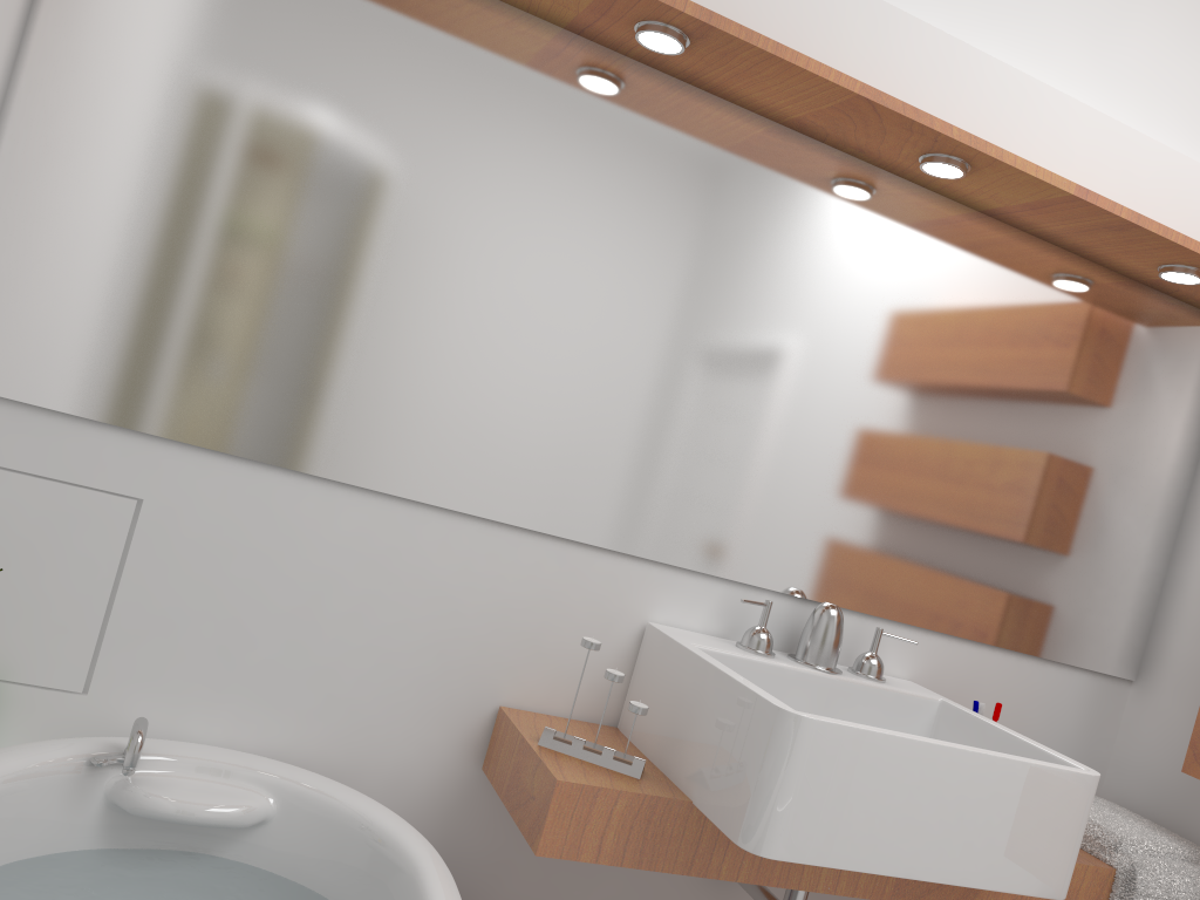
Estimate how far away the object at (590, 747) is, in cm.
177.9
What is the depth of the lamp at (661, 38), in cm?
176.3
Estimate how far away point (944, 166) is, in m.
1.971
